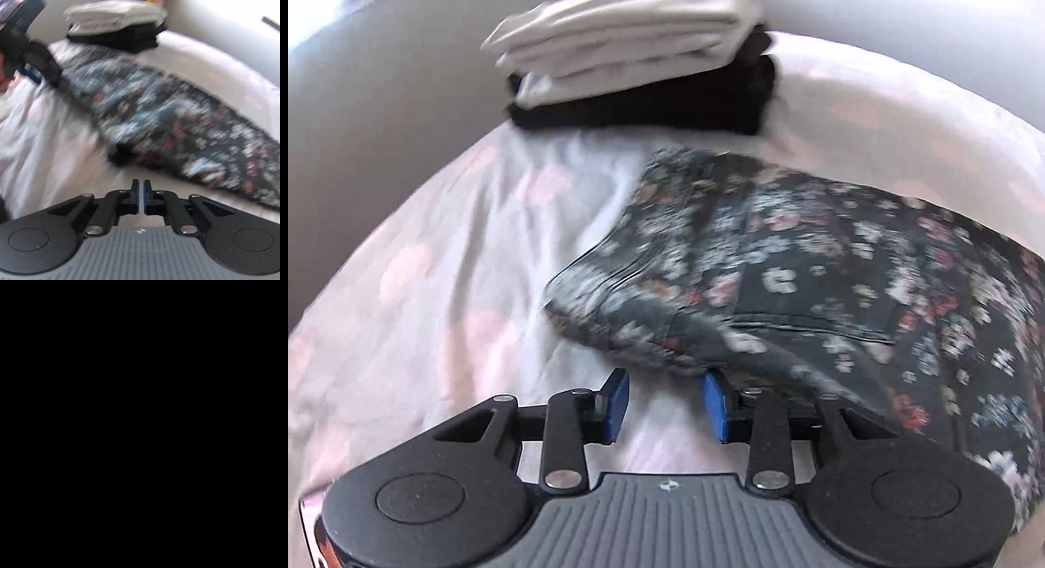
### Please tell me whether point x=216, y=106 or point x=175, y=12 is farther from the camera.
Point x=175, y=12.

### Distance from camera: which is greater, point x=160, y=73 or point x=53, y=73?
Point x=160, y=73.

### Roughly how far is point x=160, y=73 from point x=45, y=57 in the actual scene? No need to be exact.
Approx. 0.27 m.

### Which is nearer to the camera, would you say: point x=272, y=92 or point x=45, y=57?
Point x=45, y=57.

